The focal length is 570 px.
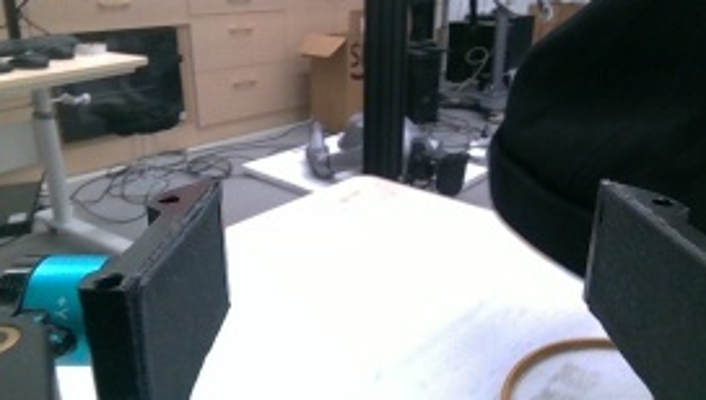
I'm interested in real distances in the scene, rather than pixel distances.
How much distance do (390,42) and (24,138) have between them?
1.265m

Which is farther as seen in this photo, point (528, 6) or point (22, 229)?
point (528, 6)

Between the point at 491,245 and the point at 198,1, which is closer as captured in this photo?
the point at 491,245

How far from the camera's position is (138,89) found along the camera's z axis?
269.2 cm

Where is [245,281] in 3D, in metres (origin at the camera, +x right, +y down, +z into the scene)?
(-0.089, 0.067, 0.466)

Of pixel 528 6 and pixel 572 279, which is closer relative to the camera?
pixel 572 279

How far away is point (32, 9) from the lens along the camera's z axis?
2277 millimetres

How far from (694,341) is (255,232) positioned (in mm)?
497

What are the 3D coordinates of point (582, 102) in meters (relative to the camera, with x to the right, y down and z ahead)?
(0.097, -0.041, 0.237)

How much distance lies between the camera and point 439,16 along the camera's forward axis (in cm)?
391.5

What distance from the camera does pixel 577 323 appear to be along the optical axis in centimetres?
41.5

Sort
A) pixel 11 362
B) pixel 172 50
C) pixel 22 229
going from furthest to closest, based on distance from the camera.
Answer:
pixel 172 50
pixel 22 229
pixel 11 362

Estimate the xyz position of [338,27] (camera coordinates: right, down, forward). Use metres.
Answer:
(-0.088, -1.068, 3.474)

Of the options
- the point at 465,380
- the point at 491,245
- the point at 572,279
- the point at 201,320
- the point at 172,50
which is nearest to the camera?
the point at 201,320

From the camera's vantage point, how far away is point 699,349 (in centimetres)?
7.4

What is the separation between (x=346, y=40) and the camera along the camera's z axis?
2974mm

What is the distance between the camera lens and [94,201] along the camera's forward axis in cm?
228.0

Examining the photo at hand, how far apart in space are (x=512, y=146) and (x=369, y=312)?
214 millimetres

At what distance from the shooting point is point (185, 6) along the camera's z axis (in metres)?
2.739

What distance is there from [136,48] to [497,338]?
8.610 feet

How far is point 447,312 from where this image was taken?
1.397ft

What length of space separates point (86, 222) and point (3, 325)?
7.323 feet

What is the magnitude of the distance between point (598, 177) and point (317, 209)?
41.4 centimetres
